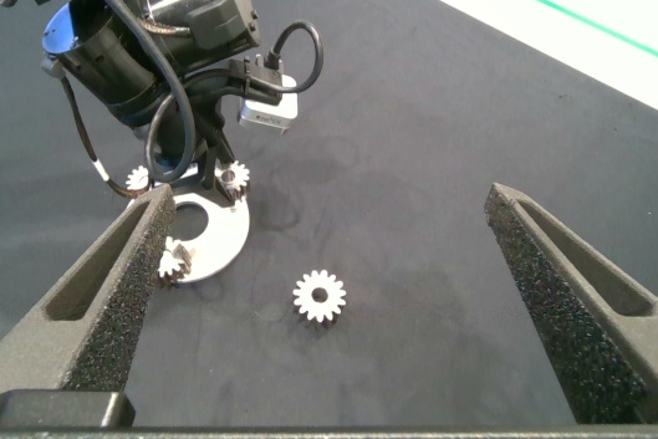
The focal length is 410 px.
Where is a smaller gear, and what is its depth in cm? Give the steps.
Location: (319, 302)
Endpoints: (298, 284), (341, 309)
Apparent size = sqrt((341 - 298)^2 + (309 - 284)^2) = 50 px
True size ≈ 4.9 cm
Depth = focal length * true size / apparent size = 410 * 4.9 / 50 = 40.2 cm
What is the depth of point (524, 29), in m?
0.628
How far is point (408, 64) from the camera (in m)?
0.574
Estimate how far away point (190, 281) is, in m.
0.416
